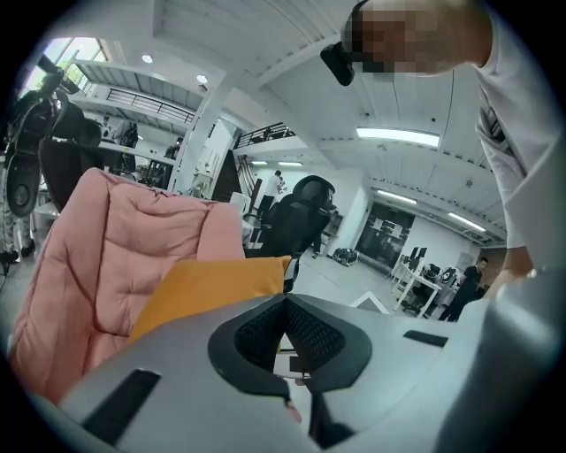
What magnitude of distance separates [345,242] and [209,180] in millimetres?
4668

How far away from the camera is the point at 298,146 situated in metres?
3.45

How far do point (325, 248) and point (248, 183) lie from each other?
12.219 ft

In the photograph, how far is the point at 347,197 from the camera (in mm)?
3570

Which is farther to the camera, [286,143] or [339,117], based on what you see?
[286,143]

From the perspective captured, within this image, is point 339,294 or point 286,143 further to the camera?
point 286,143

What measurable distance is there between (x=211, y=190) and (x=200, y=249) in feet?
12.60

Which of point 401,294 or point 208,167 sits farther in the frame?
point 208,167

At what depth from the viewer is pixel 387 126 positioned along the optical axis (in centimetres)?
154.5

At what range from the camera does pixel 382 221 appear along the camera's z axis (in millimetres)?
4528

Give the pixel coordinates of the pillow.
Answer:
[212, 282]

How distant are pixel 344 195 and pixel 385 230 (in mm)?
2525

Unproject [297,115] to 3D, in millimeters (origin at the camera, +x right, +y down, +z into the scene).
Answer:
(274, -2386, 2306)

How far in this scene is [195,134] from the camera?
138.2 cm

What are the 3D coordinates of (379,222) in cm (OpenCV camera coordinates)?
(373.8, -23.6, 458.4)

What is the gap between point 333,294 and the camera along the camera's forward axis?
213.4 cm

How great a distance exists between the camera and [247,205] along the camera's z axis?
1150 millimetres

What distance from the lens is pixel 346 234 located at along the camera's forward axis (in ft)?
12.86
